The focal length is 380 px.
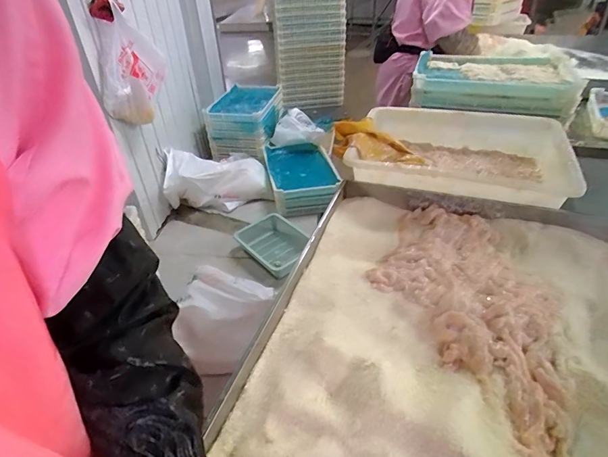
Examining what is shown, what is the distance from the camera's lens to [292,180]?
2245mm

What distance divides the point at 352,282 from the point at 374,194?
0.286m

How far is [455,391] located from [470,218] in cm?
40.2

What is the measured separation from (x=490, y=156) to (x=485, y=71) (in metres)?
0.734

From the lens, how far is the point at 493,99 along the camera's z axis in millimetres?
1411

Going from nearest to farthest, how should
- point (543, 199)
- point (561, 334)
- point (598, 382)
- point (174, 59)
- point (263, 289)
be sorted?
1. point (598, 382)
2. point (561, 334)
3. point (543, 199)
4. point (263, 289)
5. point (174, 59)

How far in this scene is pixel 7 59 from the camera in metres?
0.187

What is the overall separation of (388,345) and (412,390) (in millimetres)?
93

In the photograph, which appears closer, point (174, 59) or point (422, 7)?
point (422, 7)

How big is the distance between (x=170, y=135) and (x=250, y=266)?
0.945 m

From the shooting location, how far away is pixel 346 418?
47.4 cm

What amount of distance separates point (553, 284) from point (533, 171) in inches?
16.18

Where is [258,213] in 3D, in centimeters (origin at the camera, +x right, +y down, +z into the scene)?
(-26.3, -8.4, 218.6)

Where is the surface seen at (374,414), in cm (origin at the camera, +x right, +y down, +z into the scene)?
(8.9, 23.3, 47.6)

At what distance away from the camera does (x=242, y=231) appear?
82.45 inches

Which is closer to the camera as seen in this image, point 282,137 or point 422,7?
point 422,7

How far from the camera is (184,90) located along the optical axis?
95.84 inches

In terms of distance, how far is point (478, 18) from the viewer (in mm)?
2299

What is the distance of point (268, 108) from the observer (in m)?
2.626

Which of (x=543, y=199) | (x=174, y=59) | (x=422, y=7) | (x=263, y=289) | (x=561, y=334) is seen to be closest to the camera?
(x=561, y=334)

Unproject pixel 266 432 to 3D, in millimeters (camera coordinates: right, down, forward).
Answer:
(-46, 250, 464)

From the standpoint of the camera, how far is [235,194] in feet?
7.382

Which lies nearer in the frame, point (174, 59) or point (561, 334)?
point (561, 334)
